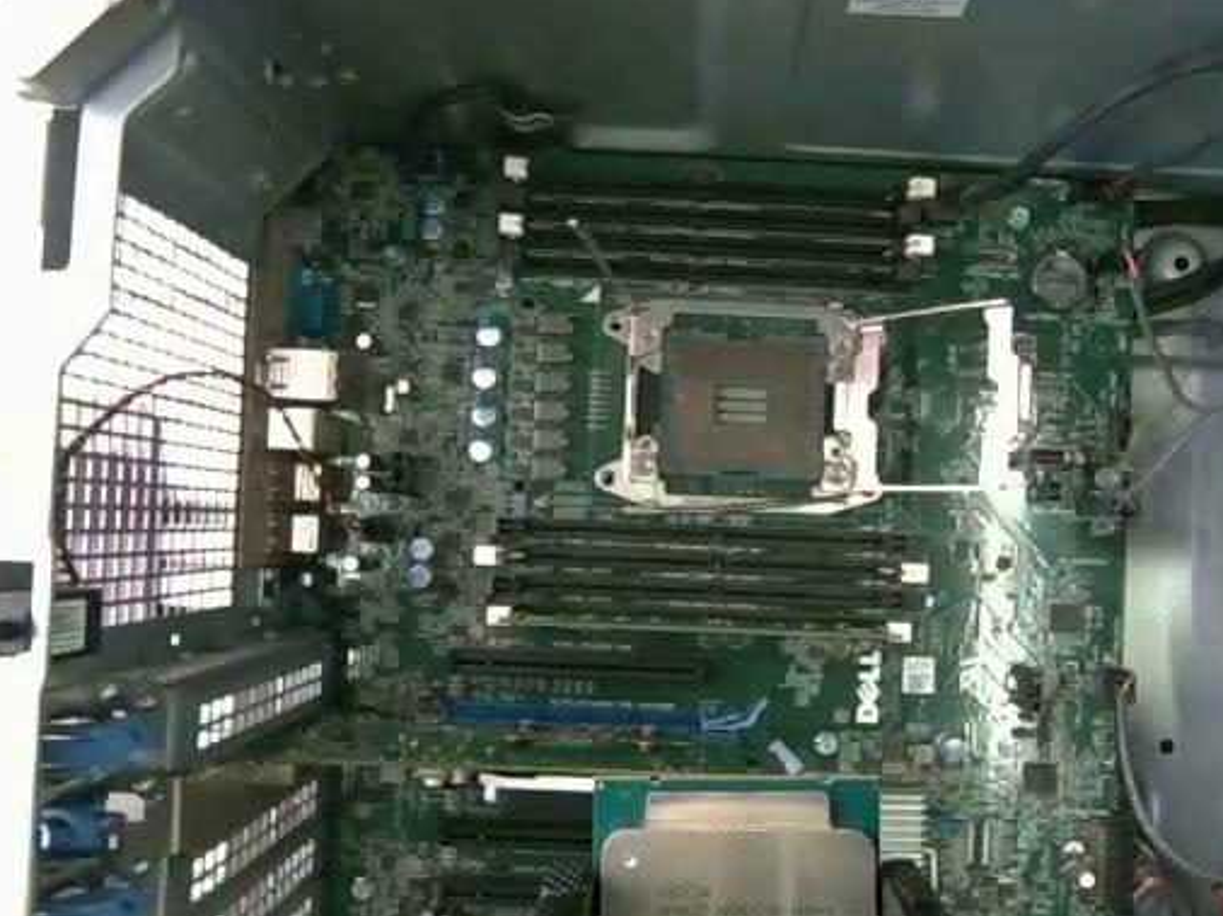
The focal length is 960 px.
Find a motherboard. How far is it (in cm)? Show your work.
Position in the image: (721, 460)
Edges: (317, 572), (1120, 572)
Size in pixels = 1120 - 317 = 803 px
True size: about 29.1 cm
Depth = focal length * true size / size in pixels = 960 * 29.1 / 803 = 34.8 cm
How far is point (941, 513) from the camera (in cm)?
34.8
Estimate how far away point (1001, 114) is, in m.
0.31
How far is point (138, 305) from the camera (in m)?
0.25
